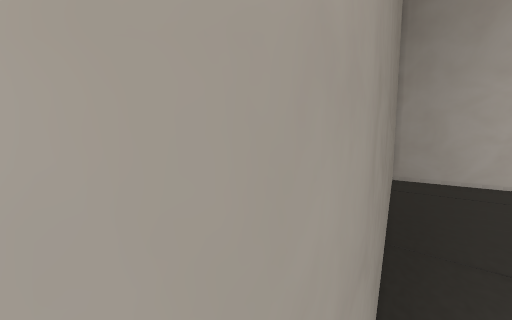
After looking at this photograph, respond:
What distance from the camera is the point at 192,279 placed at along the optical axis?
0.071m

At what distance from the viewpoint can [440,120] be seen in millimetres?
2064

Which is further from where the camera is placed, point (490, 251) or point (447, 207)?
point (447, 207)

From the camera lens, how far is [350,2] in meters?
0.235

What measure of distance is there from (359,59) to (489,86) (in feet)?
8.459

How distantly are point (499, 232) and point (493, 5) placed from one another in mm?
1918

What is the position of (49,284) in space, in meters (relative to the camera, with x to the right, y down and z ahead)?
(-0.045, 0.027, 0.041)

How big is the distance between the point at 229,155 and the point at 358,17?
329mm

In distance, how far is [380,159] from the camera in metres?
0.745

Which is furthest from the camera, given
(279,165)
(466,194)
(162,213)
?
(466,194)

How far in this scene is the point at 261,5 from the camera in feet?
0.310

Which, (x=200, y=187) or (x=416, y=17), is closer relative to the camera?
(x=200, y=187)

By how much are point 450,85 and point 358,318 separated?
8.329ft

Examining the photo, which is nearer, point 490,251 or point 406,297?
point 406,297

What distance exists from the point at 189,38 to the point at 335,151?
0.194 meters

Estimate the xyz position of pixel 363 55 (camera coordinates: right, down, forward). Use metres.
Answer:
(0.187, -0.181, 0.327)

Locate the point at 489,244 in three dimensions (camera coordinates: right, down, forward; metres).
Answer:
(1.848, 0.669, 1.488)

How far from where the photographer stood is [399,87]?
7.074 ft

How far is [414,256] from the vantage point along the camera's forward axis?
1.516 meters

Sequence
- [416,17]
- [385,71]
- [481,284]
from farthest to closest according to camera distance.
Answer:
[416,17], [481,284], [385,71]

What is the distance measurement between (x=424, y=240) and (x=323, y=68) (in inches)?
85.34

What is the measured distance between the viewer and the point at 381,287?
4.434 ft

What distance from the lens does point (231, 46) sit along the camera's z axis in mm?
80
